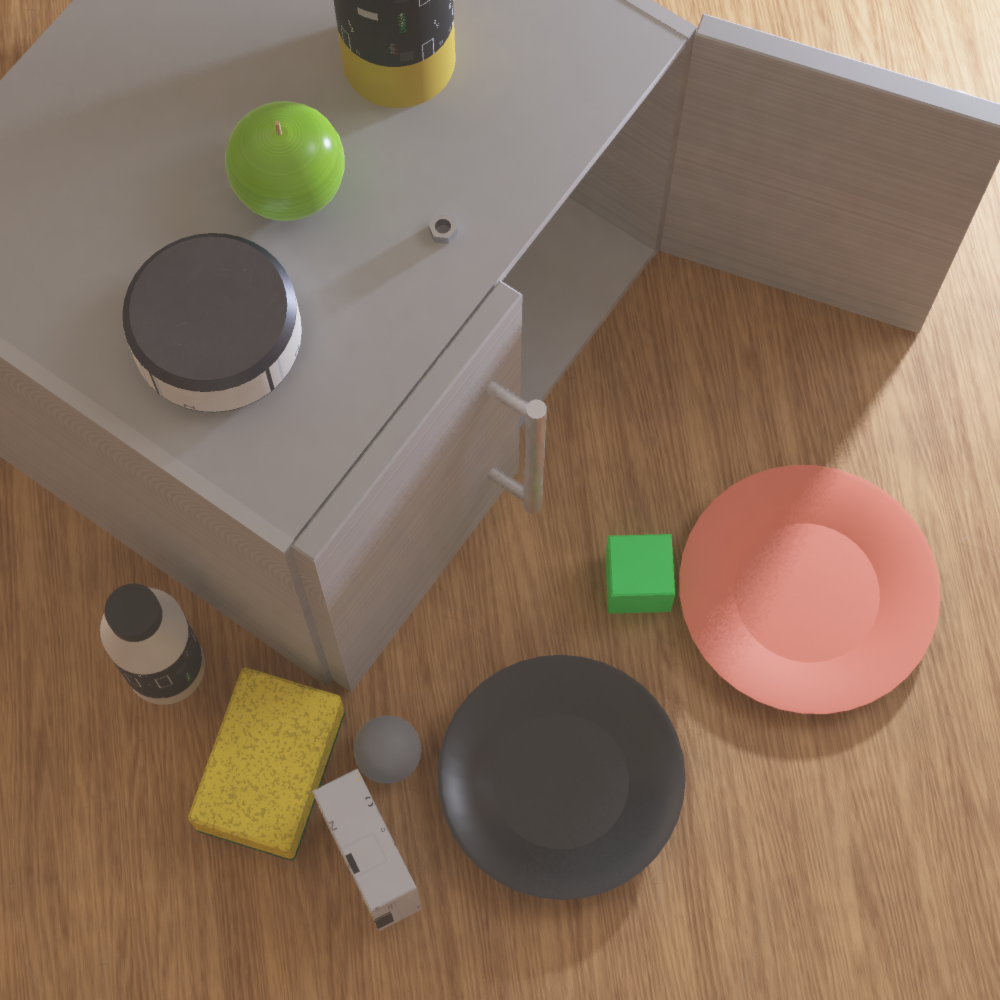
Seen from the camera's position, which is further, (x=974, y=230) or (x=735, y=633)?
(x=974, y=230)

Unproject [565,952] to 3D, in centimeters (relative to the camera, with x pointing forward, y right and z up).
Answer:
(116.9, 3.8, -26.1)

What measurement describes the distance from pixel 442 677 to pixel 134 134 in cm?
37.5

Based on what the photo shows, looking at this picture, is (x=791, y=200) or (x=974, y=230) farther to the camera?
(x=974, y=230)

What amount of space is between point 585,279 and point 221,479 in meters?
0.389

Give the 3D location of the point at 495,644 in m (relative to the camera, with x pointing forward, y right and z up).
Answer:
(1.232, -0.003, -0.088)

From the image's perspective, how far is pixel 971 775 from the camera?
1204 millimetres

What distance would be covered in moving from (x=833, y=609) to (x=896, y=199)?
9.89 inches

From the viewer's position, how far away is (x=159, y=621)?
1.121 meters

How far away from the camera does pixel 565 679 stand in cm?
120.9

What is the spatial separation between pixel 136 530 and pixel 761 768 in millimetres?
395

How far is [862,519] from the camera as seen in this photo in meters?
1.248

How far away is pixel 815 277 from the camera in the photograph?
1.278 metres

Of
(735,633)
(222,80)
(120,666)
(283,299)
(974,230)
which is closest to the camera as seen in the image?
(283,299)

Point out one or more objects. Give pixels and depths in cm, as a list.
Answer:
- sponge [267, 764]: 117.1 cm
- plate [809, 589]: 123.9 cm

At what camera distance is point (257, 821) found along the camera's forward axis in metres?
1.159

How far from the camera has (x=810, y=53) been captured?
42.30 inches

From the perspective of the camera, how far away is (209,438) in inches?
39.39
